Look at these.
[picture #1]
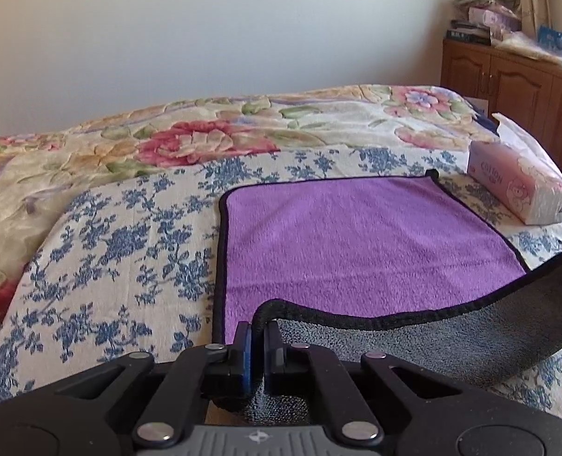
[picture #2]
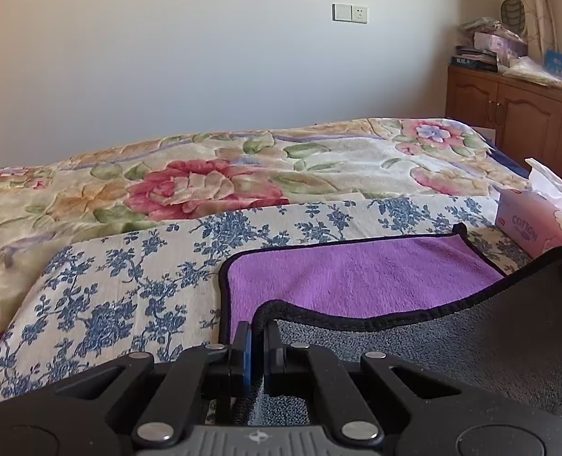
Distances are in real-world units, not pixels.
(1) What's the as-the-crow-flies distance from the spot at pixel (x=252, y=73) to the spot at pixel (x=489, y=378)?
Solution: Around 154.1 centimetres.
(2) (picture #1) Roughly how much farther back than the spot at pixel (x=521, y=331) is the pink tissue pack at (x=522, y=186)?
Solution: Around 17.1 centimetres.
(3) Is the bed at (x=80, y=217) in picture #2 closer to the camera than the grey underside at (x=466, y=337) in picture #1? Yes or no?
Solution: No.
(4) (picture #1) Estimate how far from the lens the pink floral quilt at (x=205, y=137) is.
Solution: Around 67.7 centimetres.
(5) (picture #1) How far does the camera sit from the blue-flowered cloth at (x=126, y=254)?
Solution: Around 31.4 centimetres.
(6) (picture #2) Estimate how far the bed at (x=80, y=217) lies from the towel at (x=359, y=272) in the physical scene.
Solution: Around 44.3 centimetres.
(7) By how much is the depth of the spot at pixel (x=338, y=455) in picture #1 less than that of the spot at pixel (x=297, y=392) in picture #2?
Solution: 4.3 centimetres.
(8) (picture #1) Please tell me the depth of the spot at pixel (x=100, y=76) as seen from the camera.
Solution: Around 137.5 centimetres.
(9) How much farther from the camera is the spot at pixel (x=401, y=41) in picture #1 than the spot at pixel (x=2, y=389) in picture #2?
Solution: 138.7 centimetres.
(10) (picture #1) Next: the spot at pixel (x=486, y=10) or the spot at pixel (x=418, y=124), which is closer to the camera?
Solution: The spot at pixel (x=418, y=124).
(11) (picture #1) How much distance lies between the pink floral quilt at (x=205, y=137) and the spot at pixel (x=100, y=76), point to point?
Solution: Around 112.9 centimetres.
